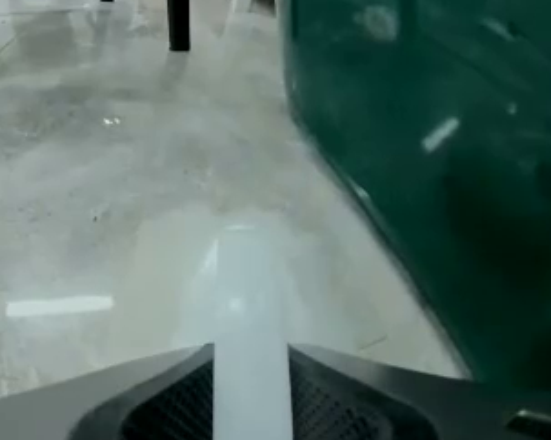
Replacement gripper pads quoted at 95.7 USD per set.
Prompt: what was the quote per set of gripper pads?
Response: 95.7 USD

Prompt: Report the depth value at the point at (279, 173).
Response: About 27.2 centimetres.

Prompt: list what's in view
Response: A pale shiny floor, a big glossy green object, a dark leg or post at the top, and parts of the gripper at the bottom.

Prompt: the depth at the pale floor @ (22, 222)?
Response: It's roughly 14.8 centimetres from the lens.

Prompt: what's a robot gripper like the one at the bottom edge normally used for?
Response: It's used to grasp, hold and move objects.

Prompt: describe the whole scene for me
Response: The camera looks down over a gripper at a pale, shiny floor with light reflections and a few scuffs or marks. A large, glossy dark green surface with a curved edge fills the right side. A dark upright post or leg shows at the top.

